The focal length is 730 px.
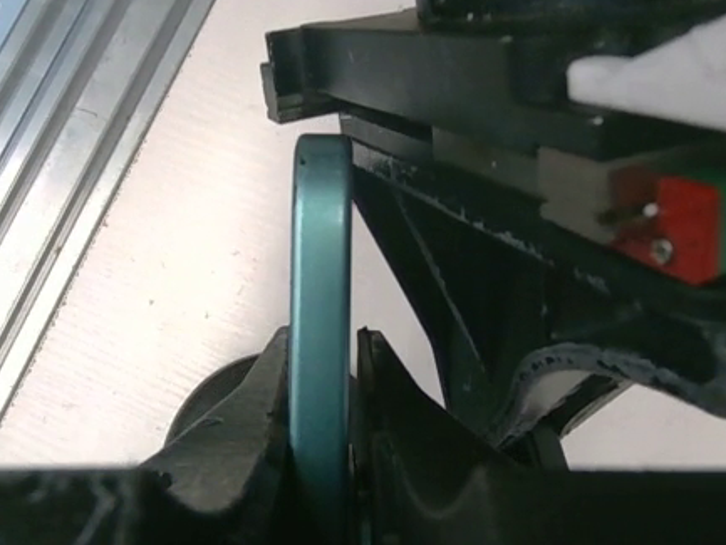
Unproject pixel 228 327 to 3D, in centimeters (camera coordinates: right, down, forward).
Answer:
(-6.9, 2.8, 37.1)

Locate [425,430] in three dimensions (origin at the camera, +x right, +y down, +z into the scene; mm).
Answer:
(8, 20, 92)

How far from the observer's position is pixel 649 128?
0.073 meters

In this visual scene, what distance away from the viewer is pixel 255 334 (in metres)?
0.372

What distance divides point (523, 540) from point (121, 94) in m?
0.390

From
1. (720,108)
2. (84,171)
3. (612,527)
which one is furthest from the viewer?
(84,171)

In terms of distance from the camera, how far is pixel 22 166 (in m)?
0.372

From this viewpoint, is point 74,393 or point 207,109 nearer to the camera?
point 74,393

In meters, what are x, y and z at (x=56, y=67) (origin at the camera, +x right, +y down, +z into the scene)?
(-0.165, -0.110, 0.381)

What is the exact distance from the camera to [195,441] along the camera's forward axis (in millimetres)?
87

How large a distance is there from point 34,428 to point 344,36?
1.022 feet

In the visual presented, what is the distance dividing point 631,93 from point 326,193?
37mm

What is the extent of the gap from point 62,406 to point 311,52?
0.962 ft

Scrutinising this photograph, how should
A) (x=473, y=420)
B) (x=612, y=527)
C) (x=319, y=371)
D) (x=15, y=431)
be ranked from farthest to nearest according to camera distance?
(x=15, y=431), (x=473, y=420), (x=319, y=371), (x=612, y=527)

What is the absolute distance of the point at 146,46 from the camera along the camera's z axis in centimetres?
38.8

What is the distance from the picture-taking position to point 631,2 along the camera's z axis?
0.081 m

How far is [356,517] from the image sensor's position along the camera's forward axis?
0.305 feet

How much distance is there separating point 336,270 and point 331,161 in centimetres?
1.5

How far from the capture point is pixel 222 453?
84 mm

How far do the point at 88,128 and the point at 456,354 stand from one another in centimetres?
29.2

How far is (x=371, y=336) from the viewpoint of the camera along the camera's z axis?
137mm

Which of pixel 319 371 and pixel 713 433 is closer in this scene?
pixel 319 371
